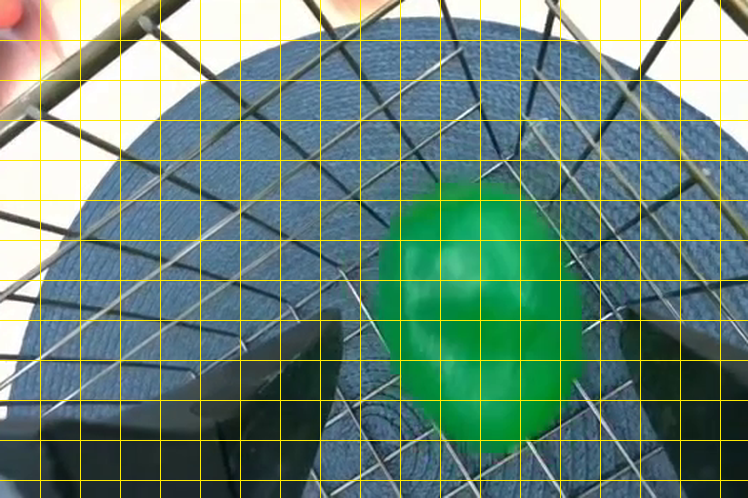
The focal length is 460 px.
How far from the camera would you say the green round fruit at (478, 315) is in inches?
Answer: 4.6 inches.
